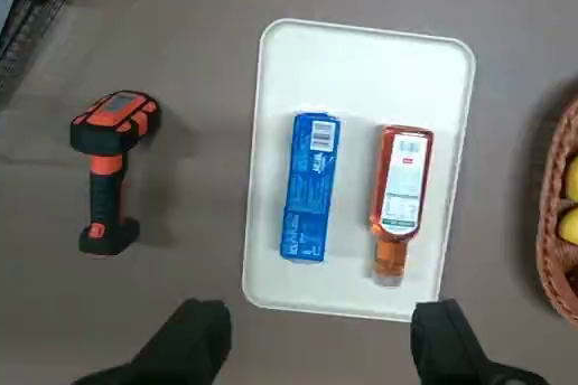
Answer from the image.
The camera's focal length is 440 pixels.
Judging from the image, the blue pack at pixel (317, 130) is about 6.9 inches long.
A grasp on the blue pack at pixel (317, 130) requires a jaw opening of about 2.1 inches.
The camera is separated from the barcode scanner at pixel (126, 116) by 19.3 inches.
